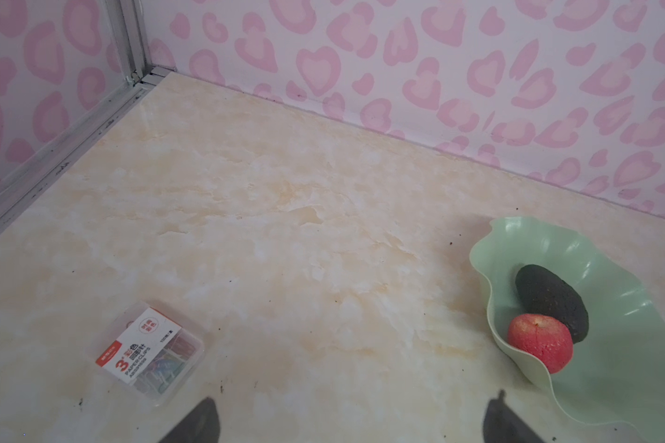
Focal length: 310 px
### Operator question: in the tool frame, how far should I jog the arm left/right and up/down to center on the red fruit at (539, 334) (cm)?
Right by 18.3 cm, down by 12.3 cm.

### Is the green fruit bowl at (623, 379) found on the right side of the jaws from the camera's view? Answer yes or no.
Yes.

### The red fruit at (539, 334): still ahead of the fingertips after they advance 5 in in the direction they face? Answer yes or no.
Yes.

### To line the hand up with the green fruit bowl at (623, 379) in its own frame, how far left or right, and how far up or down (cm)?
Right by 28.7 cm, down by 18.1 cm.

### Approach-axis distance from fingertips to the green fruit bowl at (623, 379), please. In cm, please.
Roughly 16.4 cm.

